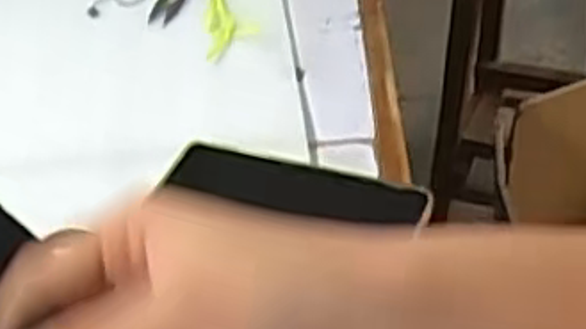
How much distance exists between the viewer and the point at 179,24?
0.793 meters

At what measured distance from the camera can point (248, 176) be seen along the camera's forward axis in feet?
2.157

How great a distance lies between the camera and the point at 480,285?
341mm

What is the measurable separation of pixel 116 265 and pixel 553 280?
147 millimetres

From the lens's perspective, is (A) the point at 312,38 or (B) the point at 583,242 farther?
(A) the point at 312,38

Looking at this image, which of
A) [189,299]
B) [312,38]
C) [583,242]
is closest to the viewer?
[189,299]

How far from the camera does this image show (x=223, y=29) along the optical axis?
77.6 cm

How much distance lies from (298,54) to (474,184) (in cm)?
89.3

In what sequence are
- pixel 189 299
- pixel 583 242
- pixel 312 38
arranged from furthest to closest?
pixel 312 38
pixel 583 242
pixel 189 299

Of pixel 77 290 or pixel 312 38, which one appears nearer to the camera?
pixel 77 290

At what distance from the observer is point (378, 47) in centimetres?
74.0

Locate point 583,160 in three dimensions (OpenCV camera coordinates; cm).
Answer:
(29.0, -0.4, 104.2)

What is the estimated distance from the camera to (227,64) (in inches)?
30.05

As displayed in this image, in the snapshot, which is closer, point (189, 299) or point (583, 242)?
point (189, 299)

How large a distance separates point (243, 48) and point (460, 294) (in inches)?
17.98

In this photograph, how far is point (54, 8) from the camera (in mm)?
838

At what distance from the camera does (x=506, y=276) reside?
1.130 ft

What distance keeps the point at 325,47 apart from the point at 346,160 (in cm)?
12.3

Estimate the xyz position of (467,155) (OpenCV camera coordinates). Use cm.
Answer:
(27.1, -1.4, 160.5)

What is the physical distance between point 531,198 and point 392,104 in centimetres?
40.2

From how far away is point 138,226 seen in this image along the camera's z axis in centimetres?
33.1

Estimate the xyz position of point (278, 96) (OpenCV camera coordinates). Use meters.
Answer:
(-0.010, -0.048, 0.720)
